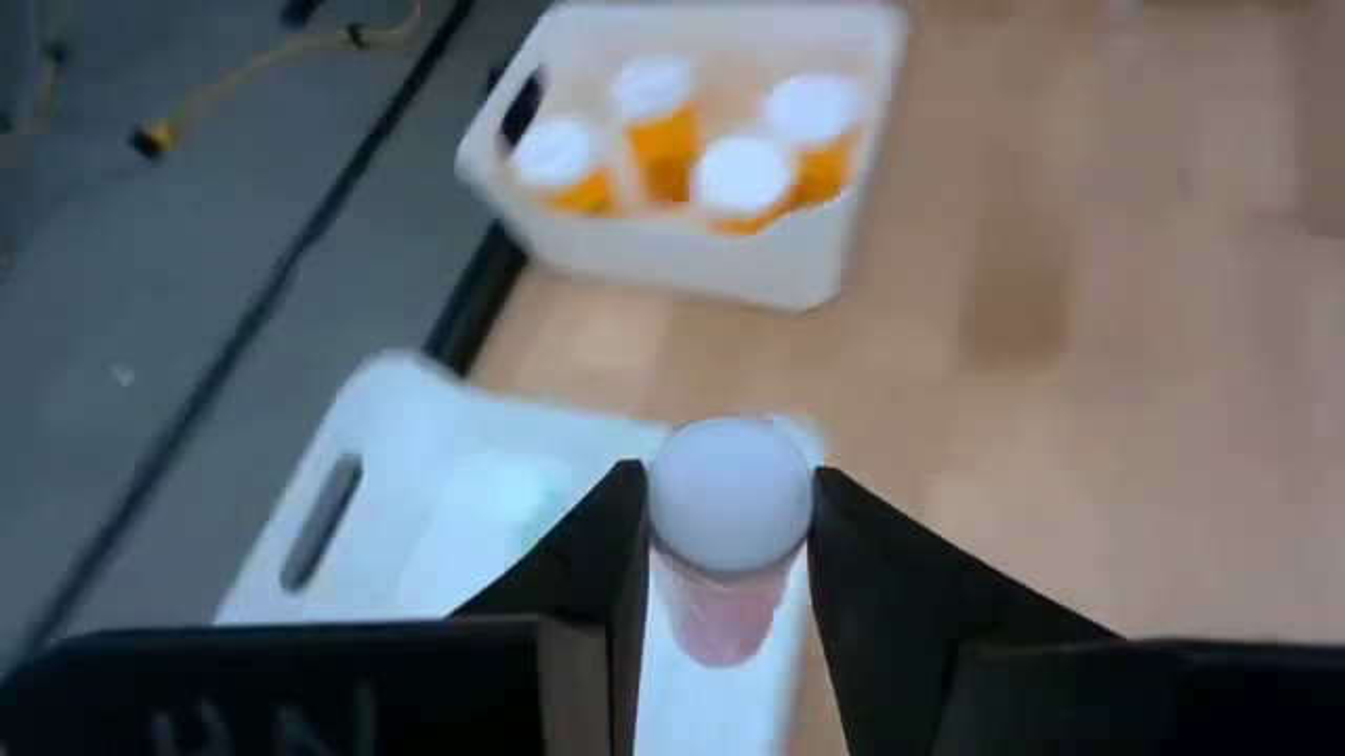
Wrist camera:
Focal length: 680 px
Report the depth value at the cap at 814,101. 12.5 inches
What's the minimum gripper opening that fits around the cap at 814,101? 1.7 inches
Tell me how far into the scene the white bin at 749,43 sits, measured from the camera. 14.1 inches
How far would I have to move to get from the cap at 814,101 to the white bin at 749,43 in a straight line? 2.7 inches
